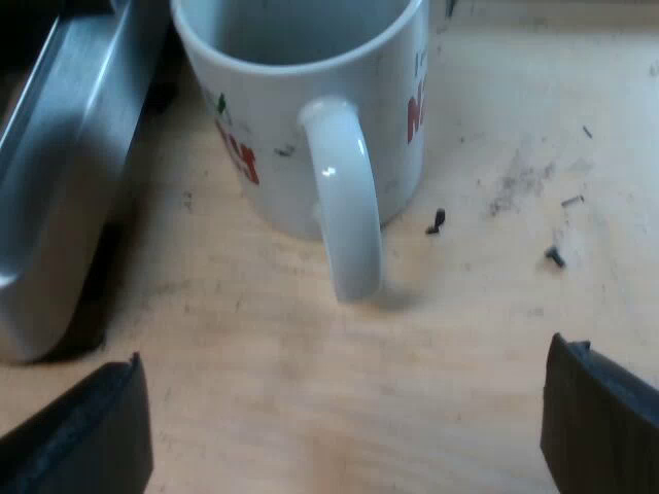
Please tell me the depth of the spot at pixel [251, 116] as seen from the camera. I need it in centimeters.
20.4 cm
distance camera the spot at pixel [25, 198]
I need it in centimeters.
22.5 cm
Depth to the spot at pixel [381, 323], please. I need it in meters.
0.247 m
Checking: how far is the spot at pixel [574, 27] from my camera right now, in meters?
0.316 m
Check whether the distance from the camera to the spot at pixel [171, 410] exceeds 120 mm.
yes
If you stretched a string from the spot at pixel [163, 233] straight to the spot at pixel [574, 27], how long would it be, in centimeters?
22.4 cm
